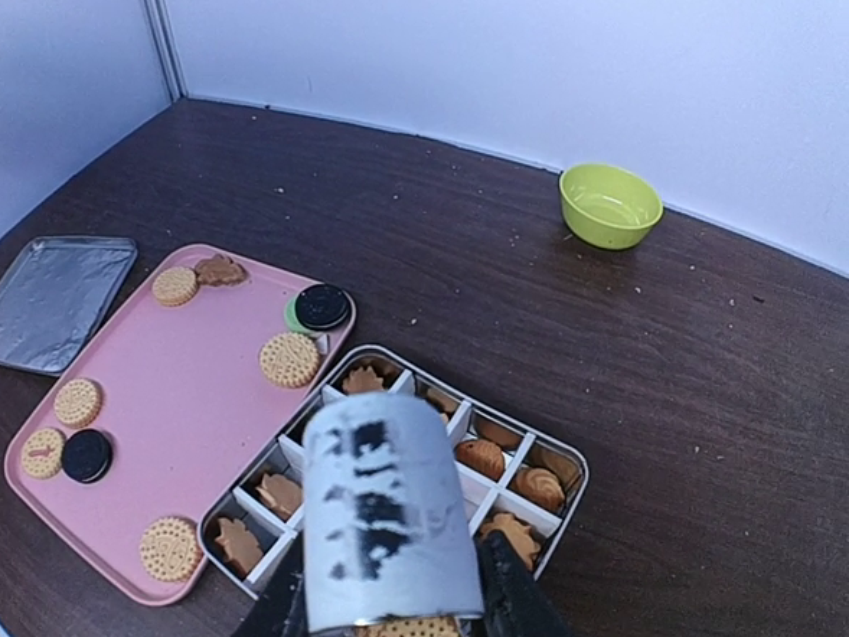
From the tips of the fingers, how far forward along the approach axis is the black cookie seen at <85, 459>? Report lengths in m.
0.176m

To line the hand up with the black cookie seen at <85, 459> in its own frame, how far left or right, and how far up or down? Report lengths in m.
left 0.249m, down 0.165m

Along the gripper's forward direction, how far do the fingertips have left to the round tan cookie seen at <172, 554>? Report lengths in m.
0.118m

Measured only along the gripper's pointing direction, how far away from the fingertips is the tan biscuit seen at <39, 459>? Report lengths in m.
0.173m

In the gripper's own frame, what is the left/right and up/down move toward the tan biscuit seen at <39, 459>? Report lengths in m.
left 0.302m, down 0.172m

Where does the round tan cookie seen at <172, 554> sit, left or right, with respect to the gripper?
left

